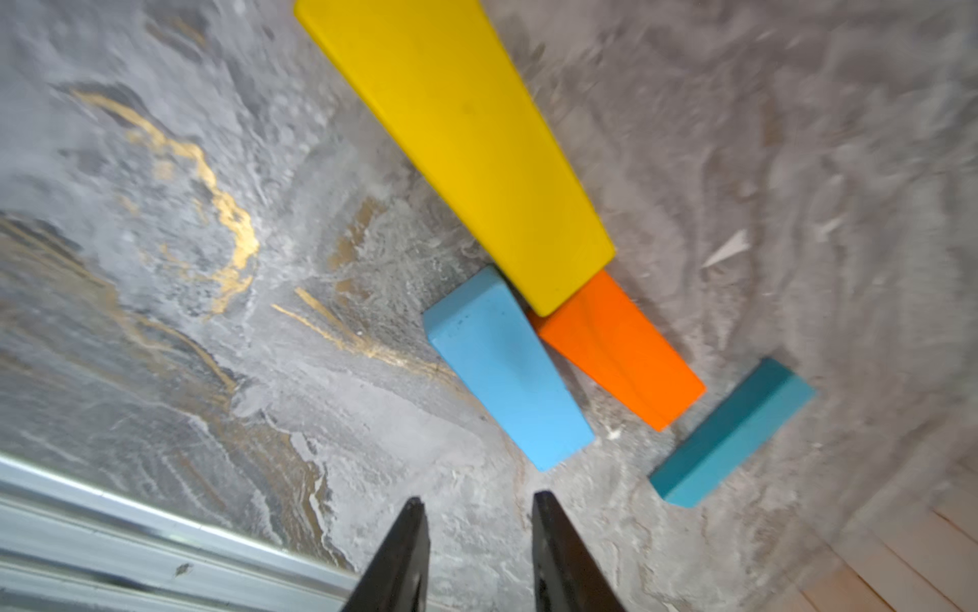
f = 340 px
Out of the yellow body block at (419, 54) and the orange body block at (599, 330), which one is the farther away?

orange body block

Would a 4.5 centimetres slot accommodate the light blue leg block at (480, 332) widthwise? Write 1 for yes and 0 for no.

1

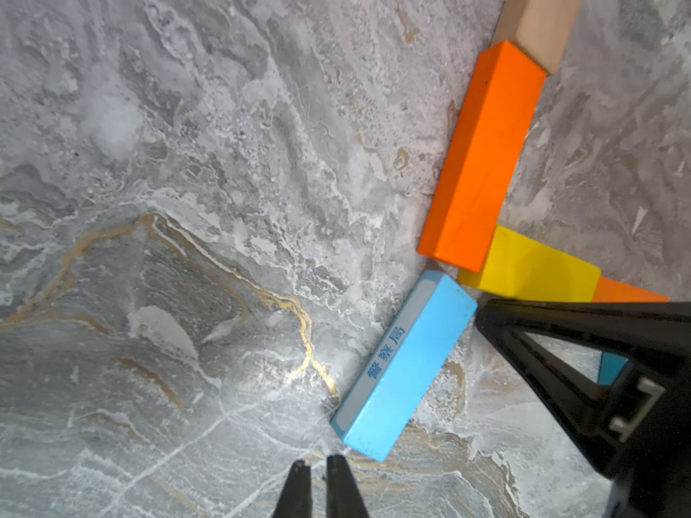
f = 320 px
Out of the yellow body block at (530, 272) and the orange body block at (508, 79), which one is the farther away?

yellow body block

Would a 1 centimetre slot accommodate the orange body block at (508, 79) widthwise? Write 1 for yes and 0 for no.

0

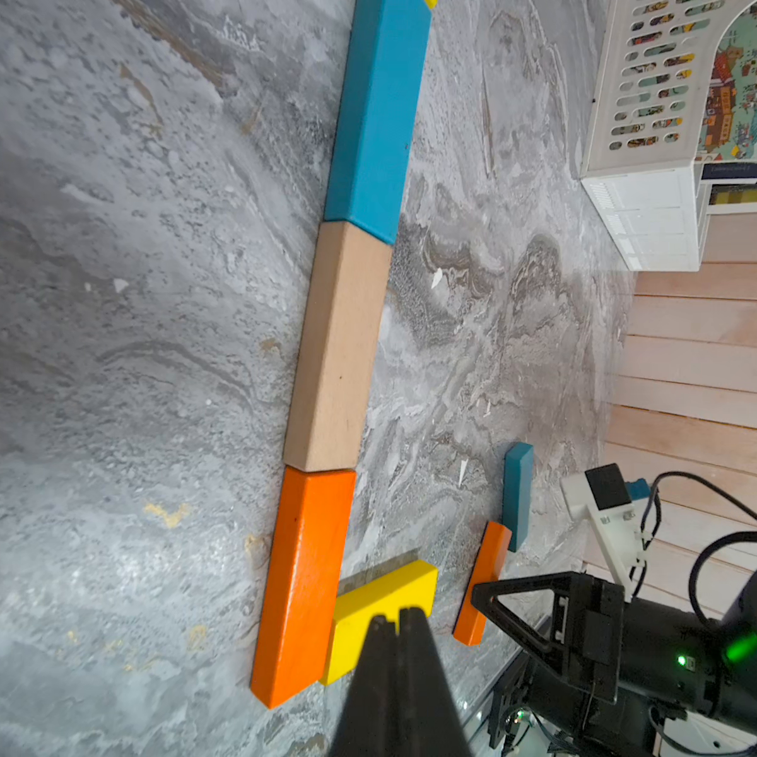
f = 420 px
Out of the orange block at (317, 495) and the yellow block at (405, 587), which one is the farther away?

yellow block

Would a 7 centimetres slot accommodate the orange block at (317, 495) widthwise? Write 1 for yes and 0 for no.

1

